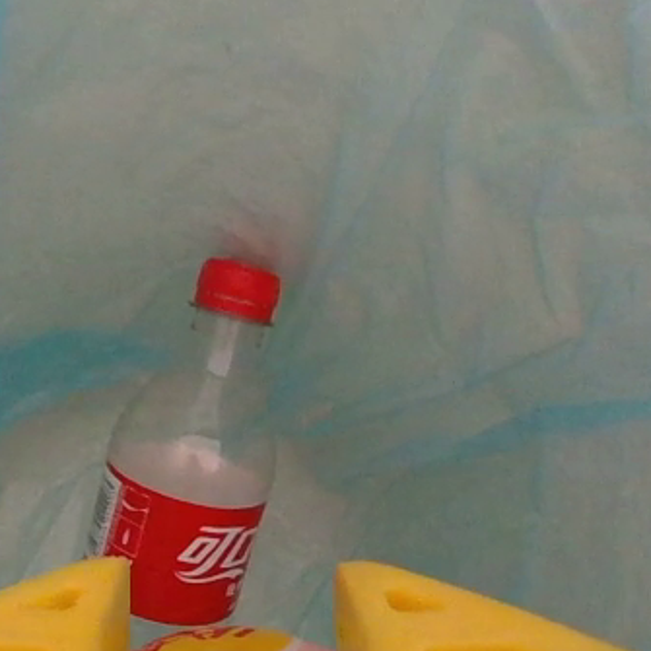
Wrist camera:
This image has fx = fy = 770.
Does the red cap at x=236, y=290 measure less than 3cm in width? (yes/no)
Answer: yes
Which direction must the red-capped bottle be moved, horizontally, to be centred in the photograph?
Answer: right
In the camera's frame, what displacement brings the red cap at x=236, y=290 to where the red-capped bottle at x=189, y=471 is? Give left/right, up/down and forward/back.
Answer: 1.6cm to the left, 6.2cm down, 0.9cm back
